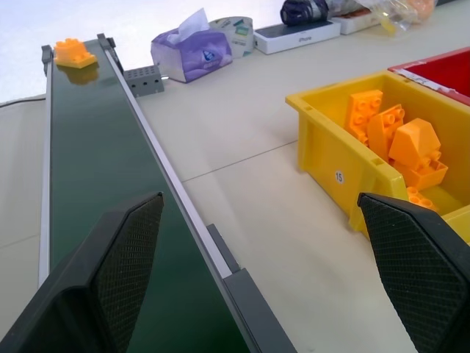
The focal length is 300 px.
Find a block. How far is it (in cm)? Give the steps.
Position in the image: (73, 53)
Edge pixels: (54, 53), (90, 53)
Apparent size = 90 − 54 = 36 px
Actual size ≈ 6.1 cm
Distance = focal length × actual size / apparent size = 300 × 6.1 / 36 = 50.8 cm
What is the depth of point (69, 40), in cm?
49.3
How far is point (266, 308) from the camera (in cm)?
13.7
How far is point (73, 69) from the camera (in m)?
0.46
